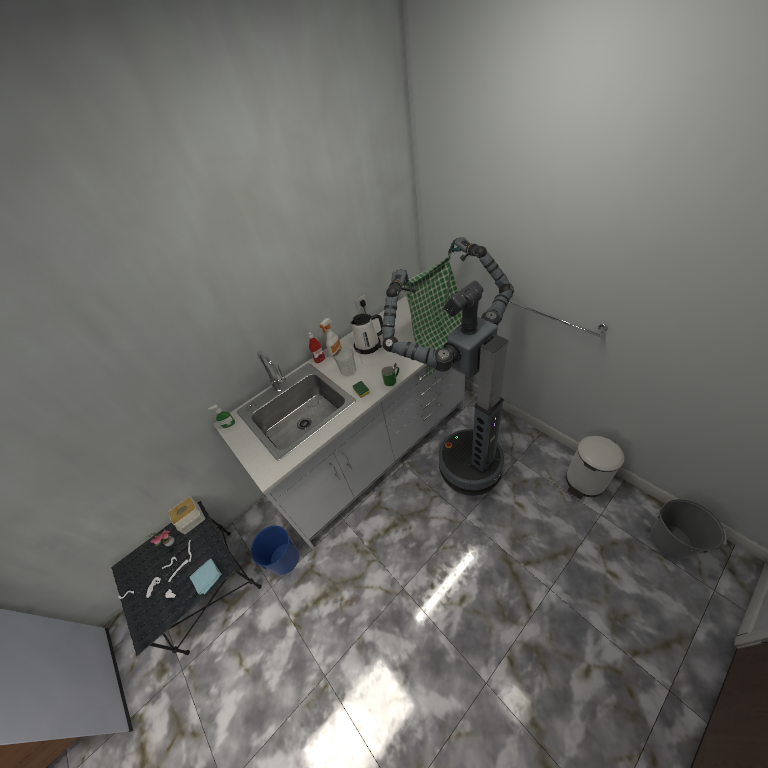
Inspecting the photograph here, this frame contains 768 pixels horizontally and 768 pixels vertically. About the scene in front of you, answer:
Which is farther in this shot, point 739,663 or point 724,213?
point 739,663

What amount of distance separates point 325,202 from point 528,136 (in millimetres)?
1038

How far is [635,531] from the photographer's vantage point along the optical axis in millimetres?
2144

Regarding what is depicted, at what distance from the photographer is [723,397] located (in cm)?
163.2

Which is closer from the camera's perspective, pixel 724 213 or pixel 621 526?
pixel 724 213

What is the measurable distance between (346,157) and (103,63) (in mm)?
1026

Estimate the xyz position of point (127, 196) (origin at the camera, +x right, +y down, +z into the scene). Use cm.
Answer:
(-98.5, -72.0, 133.7)

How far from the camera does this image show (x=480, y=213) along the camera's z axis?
2025 mm

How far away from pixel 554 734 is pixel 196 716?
5.928 feet

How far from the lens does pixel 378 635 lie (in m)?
1.974

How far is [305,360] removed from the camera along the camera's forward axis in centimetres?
232.4

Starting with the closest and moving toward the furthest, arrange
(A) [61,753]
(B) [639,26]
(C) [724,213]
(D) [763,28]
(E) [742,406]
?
(D) [763,28]
(B) [639,26]
(C) [724,213]
(E) [742,406]
(A) [61,753]

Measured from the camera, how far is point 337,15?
1.525m

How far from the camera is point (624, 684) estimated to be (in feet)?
5.559

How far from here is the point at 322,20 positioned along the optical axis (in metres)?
1.496

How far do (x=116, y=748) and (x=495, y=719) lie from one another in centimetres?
195.0

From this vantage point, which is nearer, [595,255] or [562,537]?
[595,255]

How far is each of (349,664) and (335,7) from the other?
125.48 inches

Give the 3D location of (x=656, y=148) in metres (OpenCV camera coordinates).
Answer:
(1.026, -0.886, 1.310)

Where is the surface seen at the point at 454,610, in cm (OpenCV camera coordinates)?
(40.5, 130.3, 200.2)

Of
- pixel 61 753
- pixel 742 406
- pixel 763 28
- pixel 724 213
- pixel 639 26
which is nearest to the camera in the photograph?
pixel 763 28

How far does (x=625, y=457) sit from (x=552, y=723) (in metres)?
1.503

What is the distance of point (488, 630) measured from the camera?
6.287 feet
